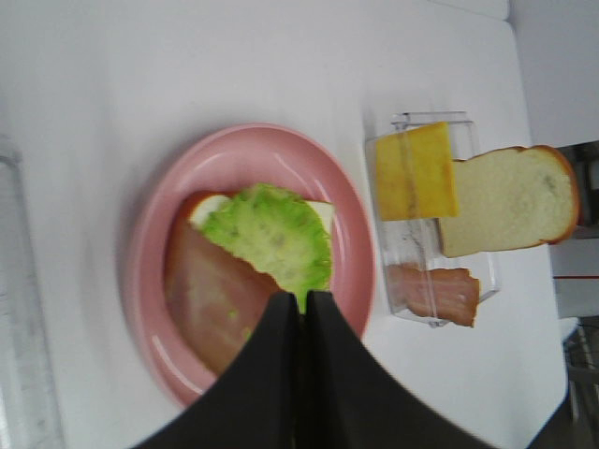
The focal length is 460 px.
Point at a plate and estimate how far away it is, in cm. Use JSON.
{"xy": [240, 156], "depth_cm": 33.3}
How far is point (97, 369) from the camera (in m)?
0.26
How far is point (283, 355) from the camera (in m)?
0.09
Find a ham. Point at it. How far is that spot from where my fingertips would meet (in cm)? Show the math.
Where the fingertips would meet: pixel (297, 325), depth ~ 12.1 cm
Ham: pixel (456, 290), depth ~ 37.9 cm
Forward = object depth - fingertip depth = 37.9 - 12.1 = 25.8 cm
Right of the fingertips ~ 12.9 cm
Down from the fingertips ~ 3.9 cm
Distance = sqrt(forward**2 + right**2 + down**2) = sqrt(25.8**2 + 12.9**2 + 3.9**2) = 29.1 cm
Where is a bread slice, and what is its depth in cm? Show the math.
Pixel: (517, 192)
Opposite edges: (500, 150), (513, 248)
Size in the image = sqrt((513 - 500)**2 + (248 - 150)**2) = 99 px
True size ~ 9.8 cm
Distance from the camera = focal length * true size / size in the image = 460 * 9.8 / 99 = 45.5 cm
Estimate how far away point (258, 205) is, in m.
0.31
